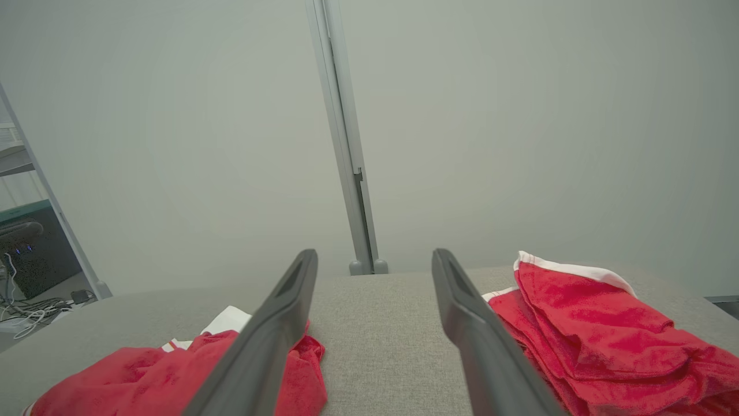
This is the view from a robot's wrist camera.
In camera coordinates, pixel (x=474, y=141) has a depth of 650 mm.
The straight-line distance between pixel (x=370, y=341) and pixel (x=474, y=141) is 527 mm.
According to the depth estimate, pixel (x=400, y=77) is 626 mm from the camera.
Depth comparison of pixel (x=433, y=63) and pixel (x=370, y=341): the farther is pixel (x=433, y=63).
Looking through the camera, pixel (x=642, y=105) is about 569 mm away.
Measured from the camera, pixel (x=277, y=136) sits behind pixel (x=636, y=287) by 362 mm.
